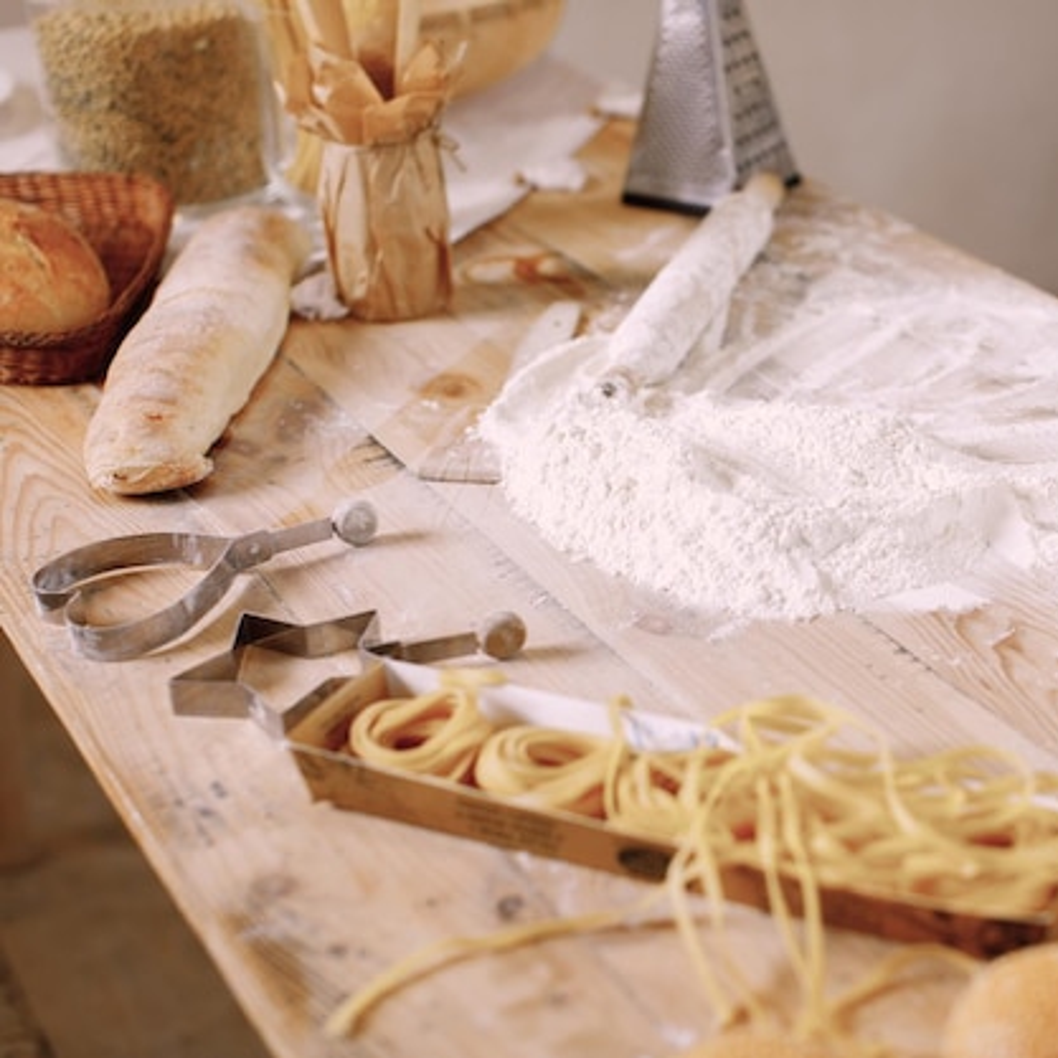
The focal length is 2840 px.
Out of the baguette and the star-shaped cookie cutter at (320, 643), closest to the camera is the star-shaped cookie cutter.
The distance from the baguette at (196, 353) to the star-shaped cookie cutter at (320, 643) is 0.3 m.
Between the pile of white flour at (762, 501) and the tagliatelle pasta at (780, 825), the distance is 0.3 m.
